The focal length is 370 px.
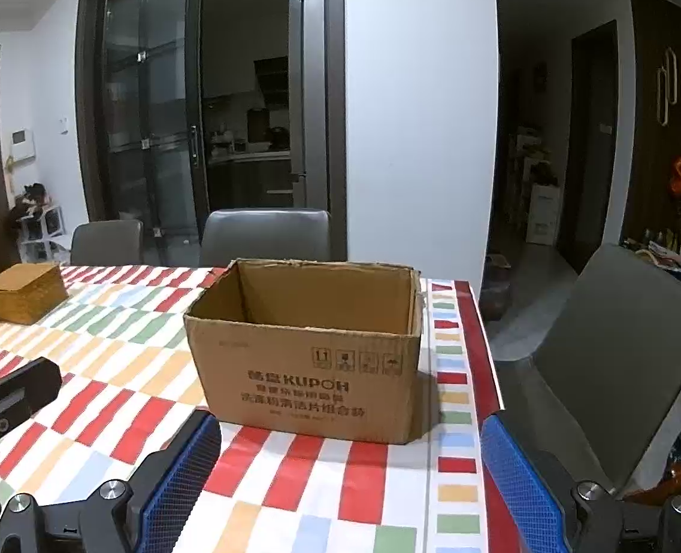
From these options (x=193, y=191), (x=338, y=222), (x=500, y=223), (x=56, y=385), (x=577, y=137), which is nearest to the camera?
(x=56, y=385)

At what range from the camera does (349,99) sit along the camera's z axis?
1.33 metres

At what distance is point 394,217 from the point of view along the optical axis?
149.4 centimetres

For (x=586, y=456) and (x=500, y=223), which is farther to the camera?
(x=500, y=223)

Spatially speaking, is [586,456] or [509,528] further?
[586,456]

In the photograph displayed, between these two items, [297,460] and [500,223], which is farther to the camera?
[500,223]

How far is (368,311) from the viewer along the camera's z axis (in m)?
0.46

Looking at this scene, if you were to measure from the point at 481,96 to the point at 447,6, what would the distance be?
0.39m

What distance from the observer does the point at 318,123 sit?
5.059ft

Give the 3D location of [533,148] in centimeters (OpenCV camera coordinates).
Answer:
(197.7, -137.0, 331.0)

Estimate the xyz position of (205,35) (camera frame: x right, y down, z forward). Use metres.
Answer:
(-1.448, -2.629, 3.168)

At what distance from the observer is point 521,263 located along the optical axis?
2.82m

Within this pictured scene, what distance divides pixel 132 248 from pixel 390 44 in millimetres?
1152

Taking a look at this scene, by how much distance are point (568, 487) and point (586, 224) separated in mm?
3228

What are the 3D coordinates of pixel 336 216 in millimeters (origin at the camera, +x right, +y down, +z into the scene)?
(-18, -251, 1546)

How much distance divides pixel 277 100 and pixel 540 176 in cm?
276.0

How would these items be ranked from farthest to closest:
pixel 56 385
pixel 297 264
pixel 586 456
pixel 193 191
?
pixel 193 191, pixel 586 456, pixel 297 264, pixel 56 385

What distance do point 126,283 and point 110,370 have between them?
1.236ft

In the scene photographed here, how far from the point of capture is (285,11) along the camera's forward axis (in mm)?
2917

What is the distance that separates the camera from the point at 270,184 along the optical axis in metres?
3.60

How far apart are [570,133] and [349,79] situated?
8.294 feet

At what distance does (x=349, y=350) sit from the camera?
1.038 feet

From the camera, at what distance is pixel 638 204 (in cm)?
179.2
